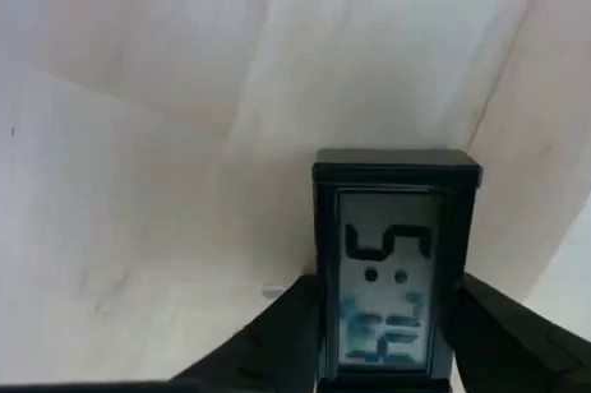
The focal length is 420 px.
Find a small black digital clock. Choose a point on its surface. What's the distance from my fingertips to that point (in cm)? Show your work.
Where the fingertips would meet: at (392, 297), depth ≈ 10.9 cm
Small black digital clock: at (393, 193), depth ≈ 8.6 cm
Forward = object depth - fingertip depth = 8.6 - 10.9 = -2.3 cm
Right of the fingertips ≈ -0.2 cm
Down from the fingertips ≈ -2.5 cm
Straight-line distance = √(forward² + right² + down²) = √((-2.3)² + (-0.2)² + (-2.5)²) = 3.4 cm
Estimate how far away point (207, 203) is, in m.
0.095
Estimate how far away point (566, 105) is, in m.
0.092
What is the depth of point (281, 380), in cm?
6.7
